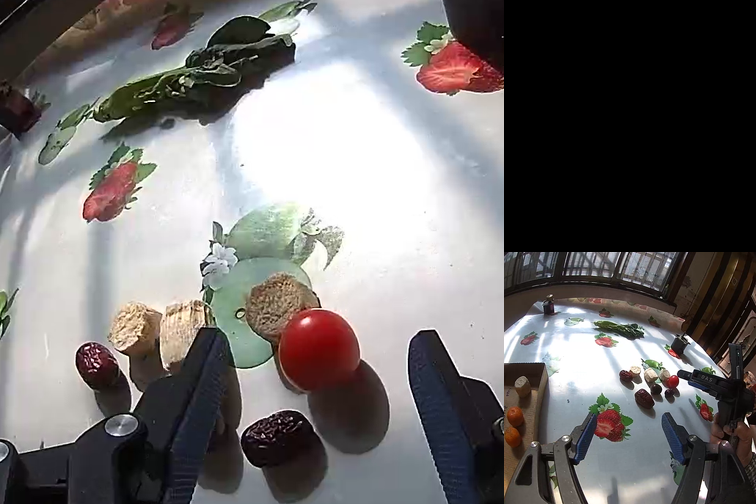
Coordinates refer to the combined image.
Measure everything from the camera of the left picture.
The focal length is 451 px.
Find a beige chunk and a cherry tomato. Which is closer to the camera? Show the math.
Beige chunk: pixel (184, 320), depth ≈ 18.4 cm
Cherry tomato: pixel (320, 349), depth ≈ 15.0 cm
Depths: 15.0 < 18.4
Closer: cherry tomato
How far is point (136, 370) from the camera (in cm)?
20.8
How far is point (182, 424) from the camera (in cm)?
8.2
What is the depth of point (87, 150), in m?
0.39
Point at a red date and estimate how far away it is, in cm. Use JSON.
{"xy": [279, 439], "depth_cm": 14.8}
